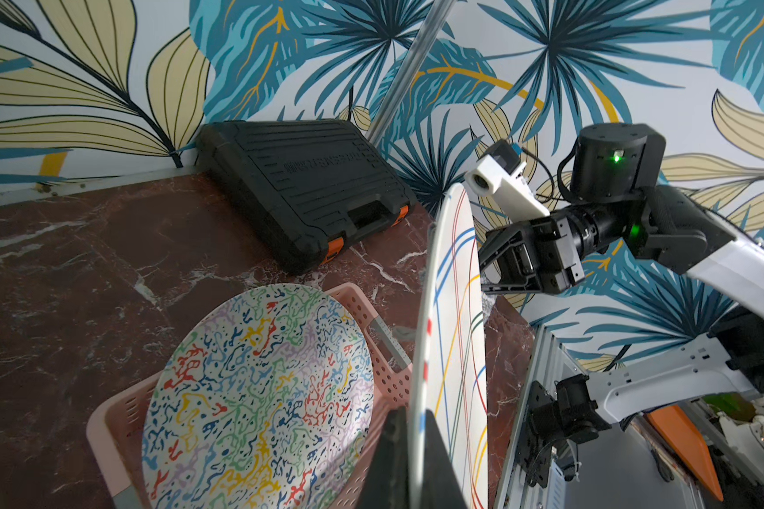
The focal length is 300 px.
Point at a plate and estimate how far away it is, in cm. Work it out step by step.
Pixel: (262, 403)
Edge pixels: (151, 401), (372, 401)
Size in pixels = 372 − 151 = 221 px
Real size ≈ 25.0 cm
Distance from the camera = focal length × real size ÷ size in pixels = 300 × 25.0 ÷ 221 = 33.9 cm
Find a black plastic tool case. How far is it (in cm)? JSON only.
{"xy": [307, 177], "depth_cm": 54.1}
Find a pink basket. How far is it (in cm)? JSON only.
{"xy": [115, 426], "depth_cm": 24.9}
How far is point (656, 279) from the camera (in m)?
0.688
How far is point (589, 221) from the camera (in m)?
0.317
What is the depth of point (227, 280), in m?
0.436
